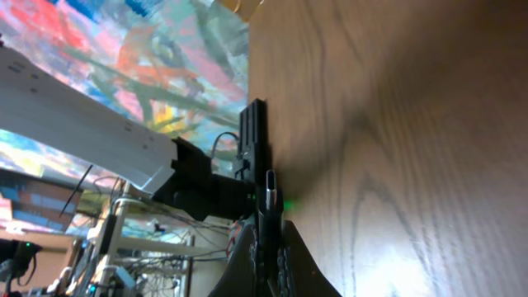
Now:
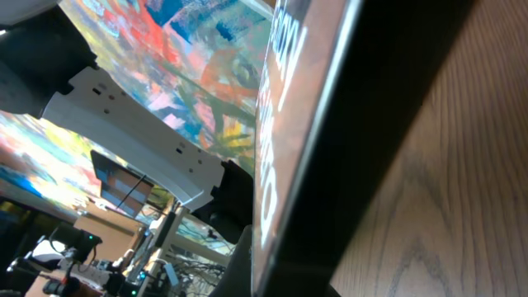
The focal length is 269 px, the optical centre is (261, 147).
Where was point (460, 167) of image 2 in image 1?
[391, 106]
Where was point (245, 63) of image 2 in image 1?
[166, 41]
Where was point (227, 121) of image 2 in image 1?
[156, 106]
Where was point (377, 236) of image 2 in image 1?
[332, 181]
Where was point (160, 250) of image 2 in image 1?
[107, 256]
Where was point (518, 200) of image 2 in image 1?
[437, 122]
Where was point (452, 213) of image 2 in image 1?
[390, 145]
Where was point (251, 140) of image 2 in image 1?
[185, 123]
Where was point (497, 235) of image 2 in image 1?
[426, 154]
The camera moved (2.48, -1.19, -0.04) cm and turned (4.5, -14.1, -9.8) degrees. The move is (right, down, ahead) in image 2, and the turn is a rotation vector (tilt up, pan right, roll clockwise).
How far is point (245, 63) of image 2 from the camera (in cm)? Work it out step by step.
Same point in image 1: (166, 41)
Lens distortion: small
Without the rotation = (166, 41) rotated by (-4.5, 14.1, 9.8) degrees = (253, 61)
Disparity in x = 253 - 245 = 8 px, too small to triangulate
Depth ~ 92.5 cm
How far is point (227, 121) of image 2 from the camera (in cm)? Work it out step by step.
Same point in image 1: (156, 106)
Lens distortion: small
Without the rotation = (156, 106) rotated by (-4.5, 14.1, 9.8) degrees = (233, 119)
Disparity in x = 233 - 227 = 6 px, too small to triangulate
Depth ~ 122.0 cm
